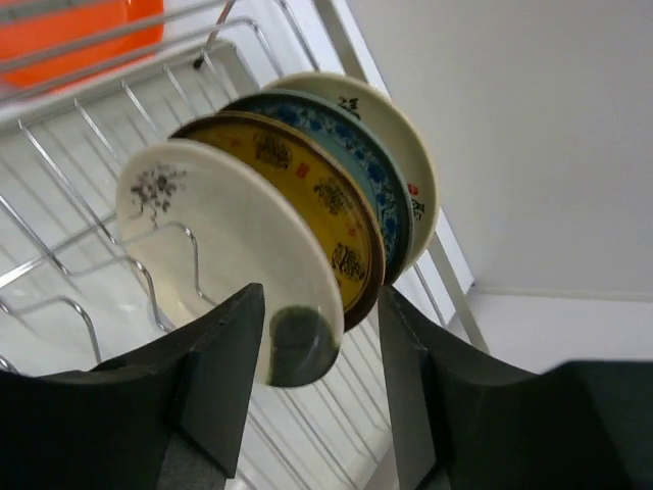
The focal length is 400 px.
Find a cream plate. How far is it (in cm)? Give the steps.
Location: (200, 184)
Endpoints: (136, 154), (326, 372)
Span in pixels = √((326 − 136)² + (372 − 154)²) = 289 px
Physical span ≈ 14.1 cm
Distance = focal length × physical span ÷ span in pixels = 400 × 14.1 ÷ 289 = 19.5 cm
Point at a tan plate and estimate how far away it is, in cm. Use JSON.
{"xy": [298, 167], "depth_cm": 19.8}
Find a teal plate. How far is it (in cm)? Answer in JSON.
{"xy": [307, 112], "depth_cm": 20.9}
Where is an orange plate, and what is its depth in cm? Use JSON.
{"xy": [35, 35], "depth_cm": 24.9}
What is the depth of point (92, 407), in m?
0.047
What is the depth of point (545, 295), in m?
0.535
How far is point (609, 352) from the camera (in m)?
0.428
